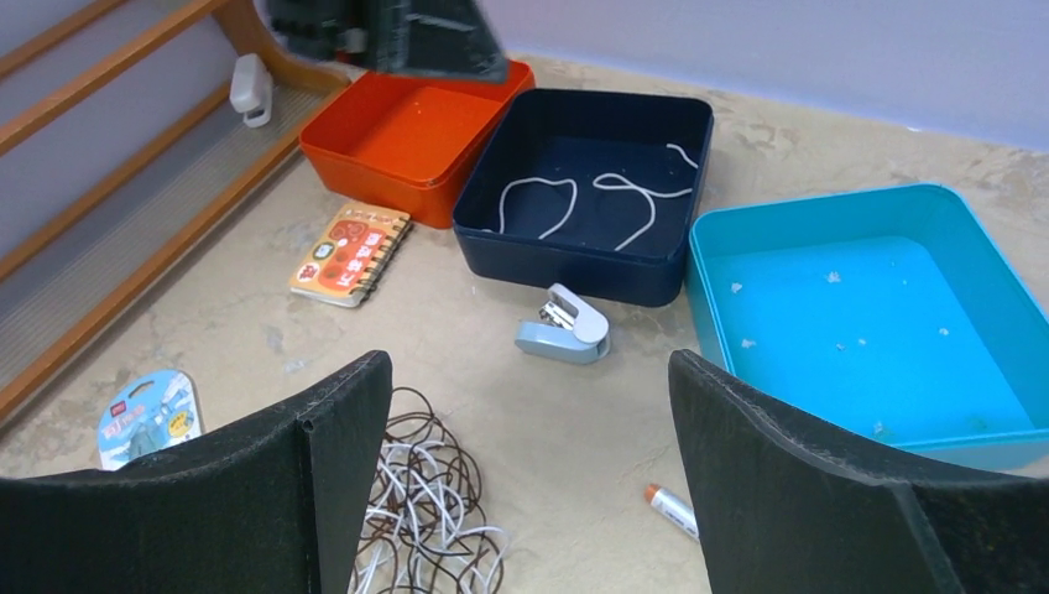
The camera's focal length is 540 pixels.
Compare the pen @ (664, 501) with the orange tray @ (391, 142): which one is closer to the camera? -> Closer: the pen
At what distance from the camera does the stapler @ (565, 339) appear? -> That's 38.7 cm.
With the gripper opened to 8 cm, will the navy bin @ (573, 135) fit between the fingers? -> No.
